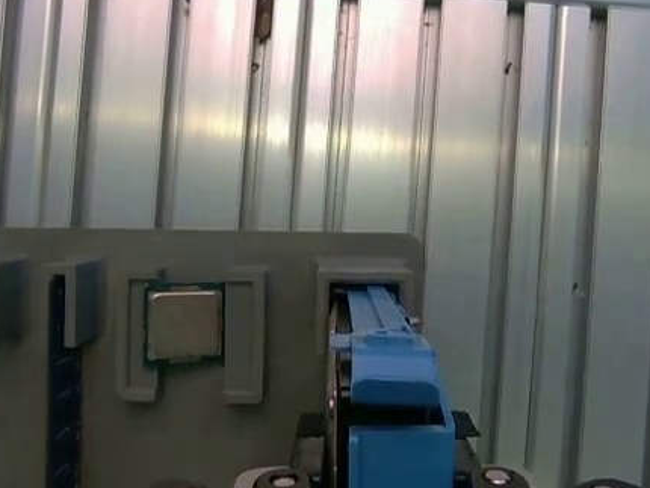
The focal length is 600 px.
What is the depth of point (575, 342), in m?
0.284
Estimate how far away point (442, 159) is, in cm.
28.5
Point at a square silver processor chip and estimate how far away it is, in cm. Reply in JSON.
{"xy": [183, 315], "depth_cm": 26.4}
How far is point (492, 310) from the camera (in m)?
0.284
